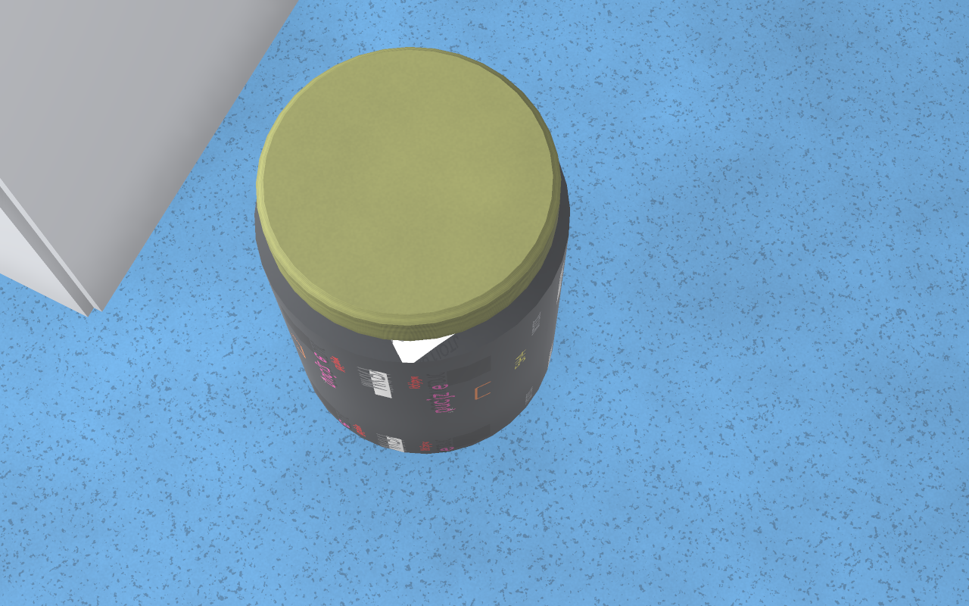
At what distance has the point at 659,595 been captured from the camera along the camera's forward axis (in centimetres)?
41.3

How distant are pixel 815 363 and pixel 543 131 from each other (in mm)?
146

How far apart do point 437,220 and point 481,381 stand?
5.5 centimetres

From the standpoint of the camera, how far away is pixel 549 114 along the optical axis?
46.5 centimetres

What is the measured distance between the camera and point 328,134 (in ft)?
1.097

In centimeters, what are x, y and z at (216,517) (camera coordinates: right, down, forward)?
(-7.9, 6.3, 42.1)

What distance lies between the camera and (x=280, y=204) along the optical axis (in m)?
0.328

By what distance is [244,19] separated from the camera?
445 millimetres

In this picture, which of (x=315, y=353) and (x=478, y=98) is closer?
(x=478, y=98)

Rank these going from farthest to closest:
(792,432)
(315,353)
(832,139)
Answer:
(832,139)
(792,432)
(315,353)

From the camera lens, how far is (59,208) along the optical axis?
38.6cm

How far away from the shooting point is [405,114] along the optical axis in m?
0.336

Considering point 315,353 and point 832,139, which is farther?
point 832,139

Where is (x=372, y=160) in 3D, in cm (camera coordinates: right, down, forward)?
(-2.6, -3.3, 33.2)

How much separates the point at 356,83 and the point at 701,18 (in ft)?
0.584

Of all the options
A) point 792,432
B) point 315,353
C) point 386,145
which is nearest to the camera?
point 386,145

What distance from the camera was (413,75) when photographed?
34.0 cm

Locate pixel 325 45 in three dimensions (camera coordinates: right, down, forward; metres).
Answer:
(-0.053, -0.086, 0.474)

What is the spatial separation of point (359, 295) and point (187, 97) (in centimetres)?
14.0

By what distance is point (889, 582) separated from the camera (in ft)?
1.358

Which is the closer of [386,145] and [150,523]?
[386,145]

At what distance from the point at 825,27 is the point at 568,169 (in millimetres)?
101

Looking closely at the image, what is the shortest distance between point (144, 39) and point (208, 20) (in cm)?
3.6
